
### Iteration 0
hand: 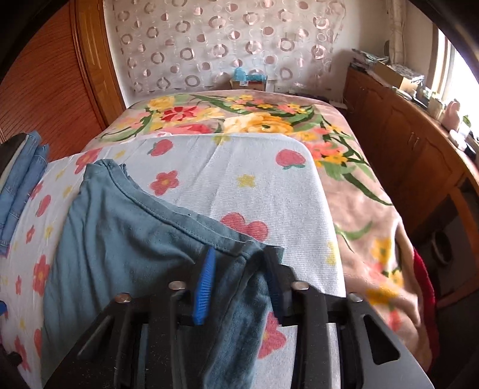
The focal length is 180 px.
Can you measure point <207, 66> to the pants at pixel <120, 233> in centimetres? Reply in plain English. About 213.7 centimetres apart.
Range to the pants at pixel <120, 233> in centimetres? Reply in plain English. 14.2 centimetres or so.
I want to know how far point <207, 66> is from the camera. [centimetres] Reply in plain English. Roughly 163.1 centimetres.
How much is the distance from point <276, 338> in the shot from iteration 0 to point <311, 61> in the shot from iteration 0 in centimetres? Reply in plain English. Roughly 222.4 centimetres.
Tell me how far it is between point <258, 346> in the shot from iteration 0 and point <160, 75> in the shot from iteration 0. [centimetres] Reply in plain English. Straight line: 238.6 centimetres.

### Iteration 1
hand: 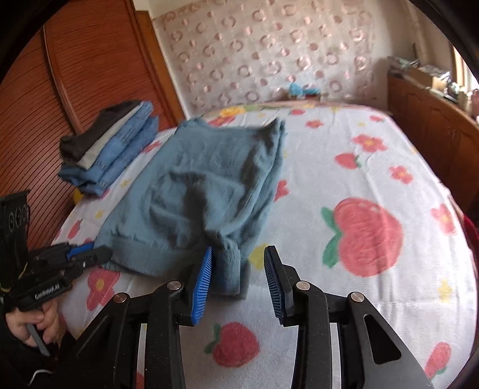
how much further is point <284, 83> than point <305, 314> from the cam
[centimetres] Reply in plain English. My estimate is 167.0 centimetres.
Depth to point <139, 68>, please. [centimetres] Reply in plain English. Somewhere near 91.6 centimetres.
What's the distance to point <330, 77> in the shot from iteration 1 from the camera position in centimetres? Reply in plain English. Approximately 149.3 centimetres.
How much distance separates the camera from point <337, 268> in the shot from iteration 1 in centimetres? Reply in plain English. Looks like 15.4 centimetres.
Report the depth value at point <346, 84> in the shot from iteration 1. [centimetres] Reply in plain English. It's about 147.0 centimetres away.
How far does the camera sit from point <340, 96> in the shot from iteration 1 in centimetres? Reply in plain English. Close to 159.5 centimetres.
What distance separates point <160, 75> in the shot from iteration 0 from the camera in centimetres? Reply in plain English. Its depth is about 167.0 centimetres.
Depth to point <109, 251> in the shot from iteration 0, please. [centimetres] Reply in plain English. I'd say 13.1 centimetres.
